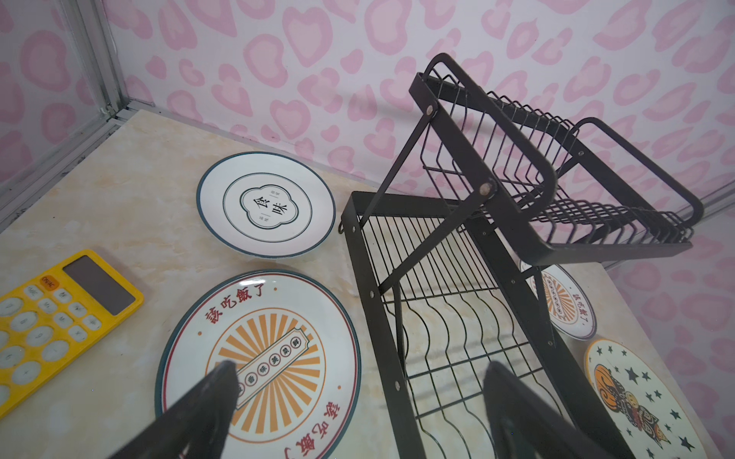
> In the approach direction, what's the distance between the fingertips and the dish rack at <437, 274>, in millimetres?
Close to 299 millimetres.
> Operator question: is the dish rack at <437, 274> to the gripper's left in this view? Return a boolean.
False
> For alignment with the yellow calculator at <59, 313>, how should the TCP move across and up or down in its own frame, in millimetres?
Shift 273 millimetres left and 82 millimetres down.
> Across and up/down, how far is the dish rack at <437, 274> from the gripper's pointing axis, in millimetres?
Shift 142 millimetres right and 175 millimetres down.
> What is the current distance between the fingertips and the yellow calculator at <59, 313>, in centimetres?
Distance is 31.0 centimetres.
